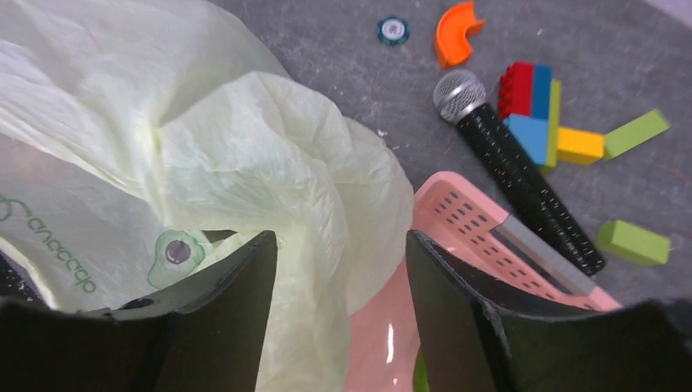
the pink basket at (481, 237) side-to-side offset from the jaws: right: 4.8 inches
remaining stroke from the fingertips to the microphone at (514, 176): 5.8 inches
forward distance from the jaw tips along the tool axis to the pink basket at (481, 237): 3.5 inches
